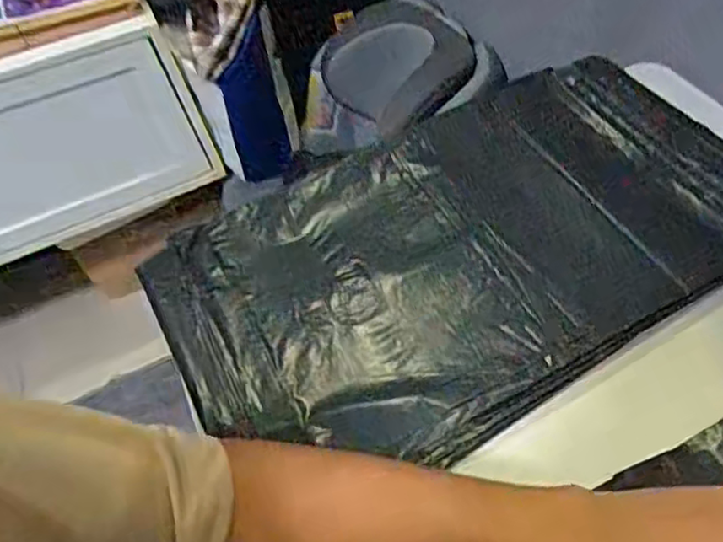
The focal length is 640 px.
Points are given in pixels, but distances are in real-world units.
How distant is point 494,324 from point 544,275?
0.06 meters

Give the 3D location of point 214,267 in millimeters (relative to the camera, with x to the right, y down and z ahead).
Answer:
(-121, -3, 578)

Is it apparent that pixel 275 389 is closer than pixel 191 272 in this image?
Yes

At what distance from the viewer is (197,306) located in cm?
55.3

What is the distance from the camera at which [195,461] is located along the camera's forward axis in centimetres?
38.8

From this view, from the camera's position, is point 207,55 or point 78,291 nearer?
point 207,55

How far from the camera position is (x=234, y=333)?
20.89 inches

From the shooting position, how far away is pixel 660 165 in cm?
56.8

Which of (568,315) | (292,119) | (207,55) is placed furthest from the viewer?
(292,119)

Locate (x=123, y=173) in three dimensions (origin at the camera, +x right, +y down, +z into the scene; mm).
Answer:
(-463, -197, 1379)

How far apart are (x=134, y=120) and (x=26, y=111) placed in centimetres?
17.5

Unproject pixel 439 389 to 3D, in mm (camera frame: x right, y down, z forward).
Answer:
(59, 87, 468)

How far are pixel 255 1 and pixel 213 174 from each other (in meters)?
0.41

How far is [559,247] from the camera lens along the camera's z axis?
0.52m

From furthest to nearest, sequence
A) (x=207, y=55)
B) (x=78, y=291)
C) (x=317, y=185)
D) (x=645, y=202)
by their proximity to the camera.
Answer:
(x=78, y=291) → (x=207, y=55) → (x=317, y=185) → (x=645, y=202)

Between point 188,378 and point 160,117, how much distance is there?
37.15 inches

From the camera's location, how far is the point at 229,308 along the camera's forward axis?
0.55 m

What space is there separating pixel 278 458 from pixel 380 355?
0.13 metres

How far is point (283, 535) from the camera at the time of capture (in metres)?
0.36

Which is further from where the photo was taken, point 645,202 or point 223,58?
point 223,58

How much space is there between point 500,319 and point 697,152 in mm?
263

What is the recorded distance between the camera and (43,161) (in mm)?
1318

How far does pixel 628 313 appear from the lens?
0.47m
